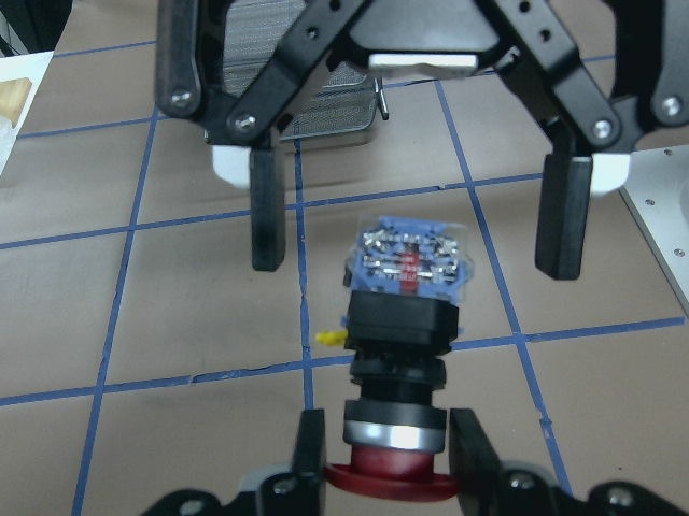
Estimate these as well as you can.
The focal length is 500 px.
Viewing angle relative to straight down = 35°
